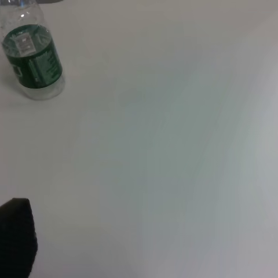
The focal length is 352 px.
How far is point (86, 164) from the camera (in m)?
0.393
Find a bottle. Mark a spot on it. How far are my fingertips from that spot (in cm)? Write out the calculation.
Where the fingertips would meet: at (182, 227), depth ≈ 12.0 cm
Bottle: at (32, 58), depth ≈ 38.2 cm
Ahead = object depth - fingertip depth = 38.2 - 12.0 = 26.2 cm
Right of the fingertips ≈ -15.6 cm
Down from the fingertips ≈ -11.7 cm
Total distance = sqrt(ahead^2 + right^2 + down^2) = sqrt(26.2^2 + (-15.6)^2 + (-11.7)^2) = 32.7 cm
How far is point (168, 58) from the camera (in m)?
0.519
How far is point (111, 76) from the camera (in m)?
0.486
